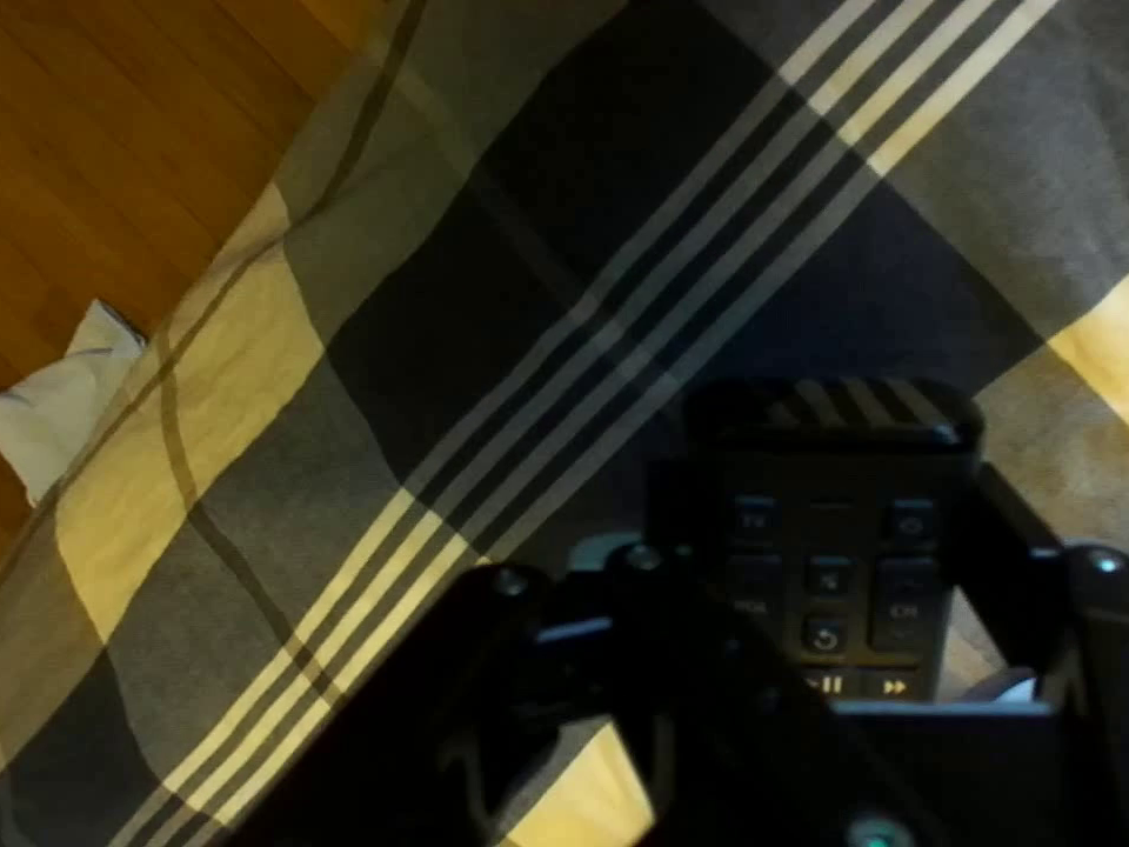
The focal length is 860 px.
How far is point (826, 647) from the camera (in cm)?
15.2
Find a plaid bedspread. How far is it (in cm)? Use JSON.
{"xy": [462, 354], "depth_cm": 25.9}
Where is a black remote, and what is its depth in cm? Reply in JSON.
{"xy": [830, 546], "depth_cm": 14.6}
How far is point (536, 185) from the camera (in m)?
0.249
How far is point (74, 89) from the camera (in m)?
0.940
